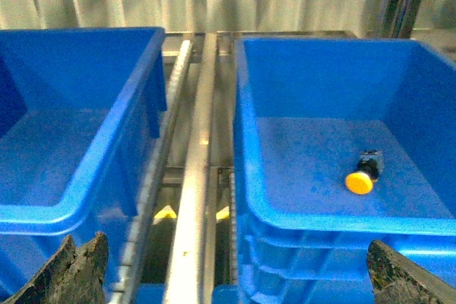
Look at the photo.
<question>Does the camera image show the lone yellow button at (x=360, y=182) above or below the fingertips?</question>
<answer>above</answer>
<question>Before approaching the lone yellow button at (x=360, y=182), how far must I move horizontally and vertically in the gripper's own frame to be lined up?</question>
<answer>22.2 centimeters to the right and 17.1 centimeters down</answer>
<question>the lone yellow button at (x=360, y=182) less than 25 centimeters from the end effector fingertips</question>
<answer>no</answer>
